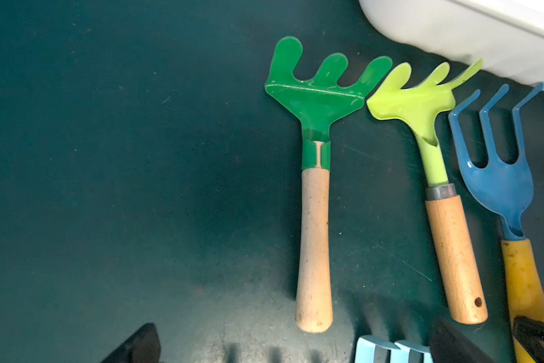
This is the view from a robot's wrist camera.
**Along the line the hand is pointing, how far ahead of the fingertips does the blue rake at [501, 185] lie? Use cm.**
11.5 cm

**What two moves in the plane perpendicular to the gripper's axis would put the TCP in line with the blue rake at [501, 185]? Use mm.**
157 mm to the right, then 22 mm down

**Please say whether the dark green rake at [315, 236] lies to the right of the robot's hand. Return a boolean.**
true

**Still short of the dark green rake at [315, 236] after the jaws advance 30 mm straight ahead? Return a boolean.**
true

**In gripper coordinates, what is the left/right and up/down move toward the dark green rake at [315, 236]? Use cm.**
1.1 cm to the right, then 2.2 cm down

